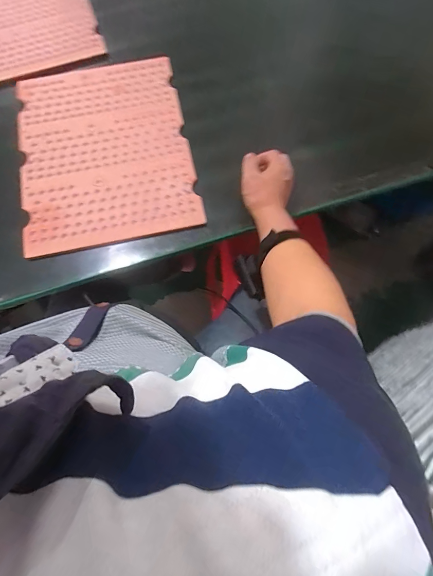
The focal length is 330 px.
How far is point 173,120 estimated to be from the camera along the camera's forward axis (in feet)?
1.996

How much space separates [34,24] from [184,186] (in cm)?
50.4

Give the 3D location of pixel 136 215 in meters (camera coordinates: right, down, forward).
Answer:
(-0.133, -0.120, 0.545)

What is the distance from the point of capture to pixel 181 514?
89 mm

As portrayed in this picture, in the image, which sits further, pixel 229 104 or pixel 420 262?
pixel 420 262

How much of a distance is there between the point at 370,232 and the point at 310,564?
150.5 centimetres

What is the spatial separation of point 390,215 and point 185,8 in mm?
1049

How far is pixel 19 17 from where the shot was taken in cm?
69.5

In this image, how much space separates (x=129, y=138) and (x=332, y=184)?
0.373 metres

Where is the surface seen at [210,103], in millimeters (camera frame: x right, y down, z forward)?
(-11, -357, 635)

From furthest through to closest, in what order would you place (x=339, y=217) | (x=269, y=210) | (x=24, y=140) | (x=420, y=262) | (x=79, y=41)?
(x=339, y=217) > (x=420, y=262) > (x=79, y=41) > (x=24, y=140) > (x=269, y=210)

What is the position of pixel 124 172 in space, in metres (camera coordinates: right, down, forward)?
(-0.161, -0.202, 0.573)

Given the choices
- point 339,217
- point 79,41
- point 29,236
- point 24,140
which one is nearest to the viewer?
point 29,236

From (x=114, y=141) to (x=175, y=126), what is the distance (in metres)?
0.114

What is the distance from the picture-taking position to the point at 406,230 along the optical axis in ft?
4.404

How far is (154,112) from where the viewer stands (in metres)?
0.613

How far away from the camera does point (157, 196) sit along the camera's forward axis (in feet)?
1.830

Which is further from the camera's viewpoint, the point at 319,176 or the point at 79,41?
the point at 79,41

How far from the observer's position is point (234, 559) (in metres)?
0.079

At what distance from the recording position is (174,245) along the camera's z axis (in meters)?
0.534

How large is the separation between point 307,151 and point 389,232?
0.961 metres

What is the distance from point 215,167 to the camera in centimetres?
58.5
